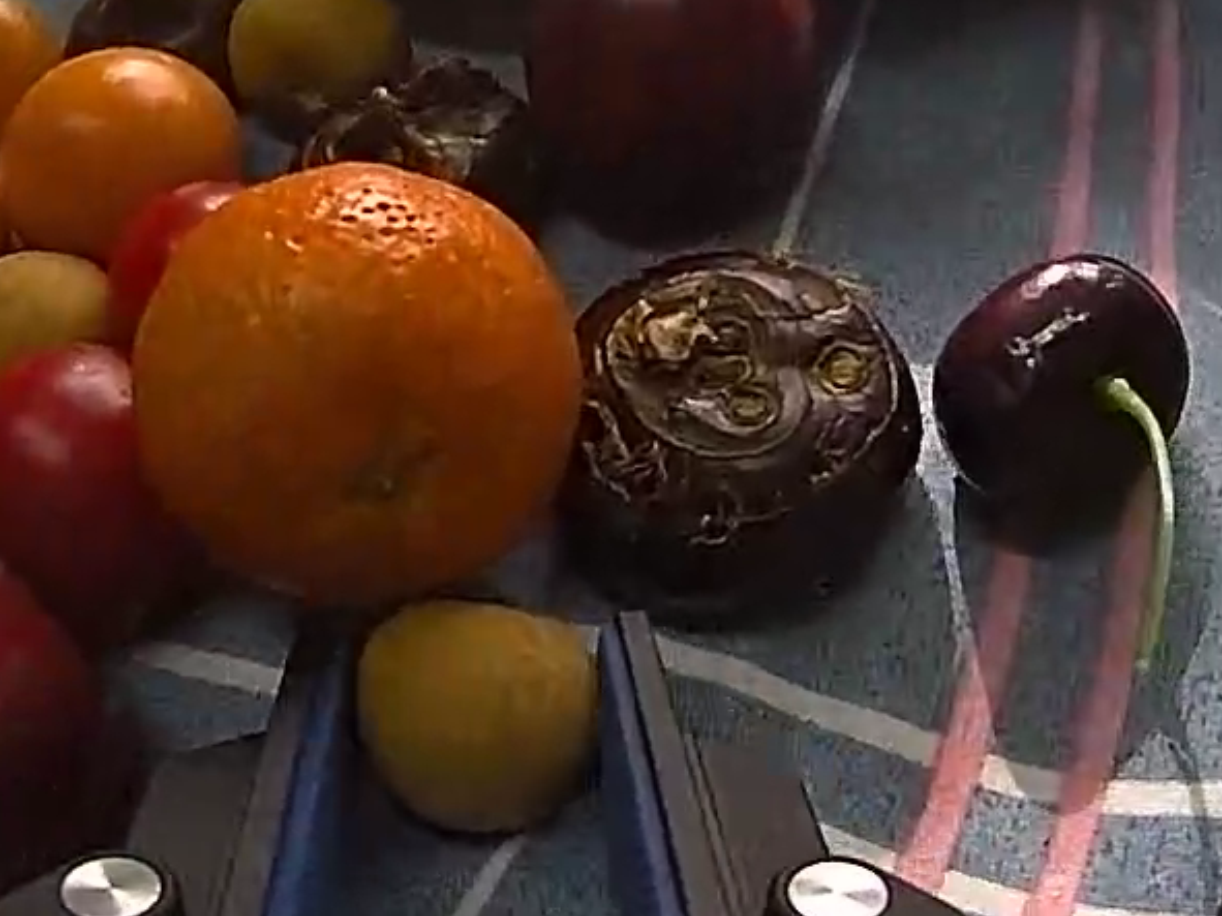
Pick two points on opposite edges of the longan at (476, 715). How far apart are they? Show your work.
Physical size ≈ 2.3 cm
Opposite edges: (476, 602), (476, 836)
Apparent size = 836 - 602 = 234 px
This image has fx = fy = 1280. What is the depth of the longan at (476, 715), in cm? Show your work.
Depth = focal length * physical size / apparent size = 1280 * 2.3 / 234 = 12.6 cm
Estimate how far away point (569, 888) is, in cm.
11.4
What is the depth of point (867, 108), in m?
0.185
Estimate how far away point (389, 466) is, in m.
0.116
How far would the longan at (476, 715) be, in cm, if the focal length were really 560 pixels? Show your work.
Depth = focal length * physical size / apparent size = 560 * 2.3 / 234 = 5.5 cm
